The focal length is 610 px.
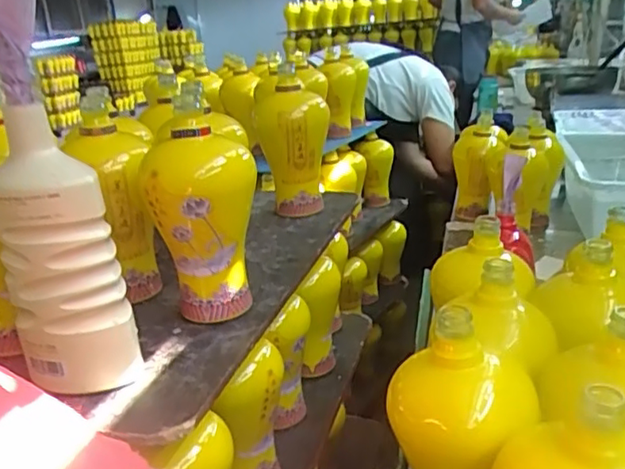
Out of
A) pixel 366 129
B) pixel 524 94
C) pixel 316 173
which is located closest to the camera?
pixel 316 173

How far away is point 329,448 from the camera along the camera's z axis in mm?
970

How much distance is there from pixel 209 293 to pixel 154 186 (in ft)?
0.39

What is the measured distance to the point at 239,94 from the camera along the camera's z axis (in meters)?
1.22

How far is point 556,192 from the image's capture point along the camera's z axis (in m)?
1.43

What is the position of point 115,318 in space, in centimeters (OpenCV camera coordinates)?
(-15.1, 6.4, 46.7)

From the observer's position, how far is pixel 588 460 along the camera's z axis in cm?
34.0

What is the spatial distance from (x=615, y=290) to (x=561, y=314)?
52mm

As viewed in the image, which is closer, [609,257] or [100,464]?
[100,464]

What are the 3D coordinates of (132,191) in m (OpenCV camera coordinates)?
(-0.164, -0.039, 0.556)

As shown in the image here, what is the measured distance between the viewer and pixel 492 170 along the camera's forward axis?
3.673ft

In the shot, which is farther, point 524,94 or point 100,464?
point 524,94

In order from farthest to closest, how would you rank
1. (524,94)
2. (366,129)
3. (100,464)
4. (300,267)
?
(524,94) → (366,129) → (300,267) → (100,464)

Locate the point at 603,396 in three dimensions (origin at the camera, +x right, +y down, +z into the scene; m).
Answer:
(0.166, 0.092, 0.347)

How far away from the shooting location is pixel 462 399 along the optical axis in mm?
426

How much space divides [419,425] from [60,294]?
279 millimetres

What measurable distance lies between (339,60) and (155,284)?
29.81 inches

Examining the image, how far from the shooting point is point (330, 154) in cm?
132.5

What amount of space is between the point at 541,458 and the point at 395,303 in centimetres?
137.8

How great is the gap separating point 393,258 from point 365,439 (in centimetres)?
55.4

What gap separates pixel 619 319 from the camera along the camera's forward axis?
1.426 ft

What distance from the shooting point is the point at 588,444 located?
340 millimetres

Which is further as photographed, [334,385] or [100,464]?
[334,385]
